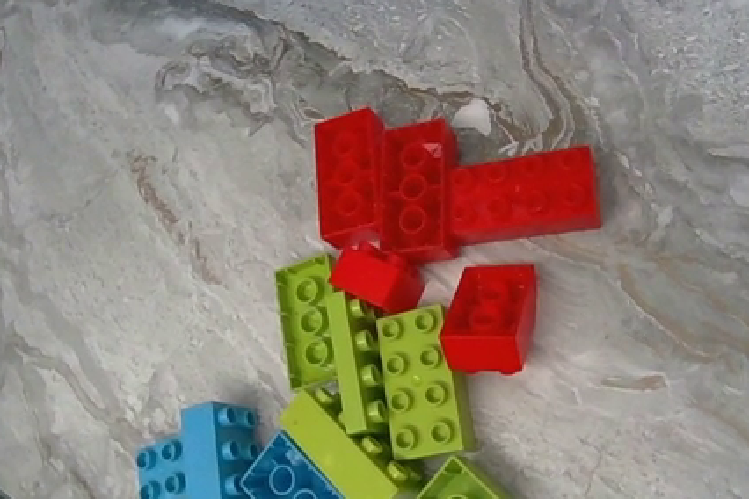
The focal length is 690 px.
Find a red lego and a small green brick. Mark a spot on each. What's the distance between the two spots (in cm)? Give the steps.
Red lego: pixel (489, 324), depth ≈ 28.4 cm
Small green brick: pixel (428, 394), depth ≈ 29.1 cm
Offset in the image plane ≈ 3.9 cm
Depth offset = 29.1 - 28.4 = 0.7 cm
Straight-line distance = √(offset in the image plane² + depth offset²) = √(3.9² + 0.7²) = 4.0 cm
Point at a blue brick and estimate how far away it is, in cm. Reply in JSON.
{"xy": [287, 485], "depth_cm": 31.3}
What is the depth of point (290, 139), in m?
0.386
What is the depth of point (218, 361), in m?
0.366
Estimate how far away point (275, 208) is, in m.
0.377
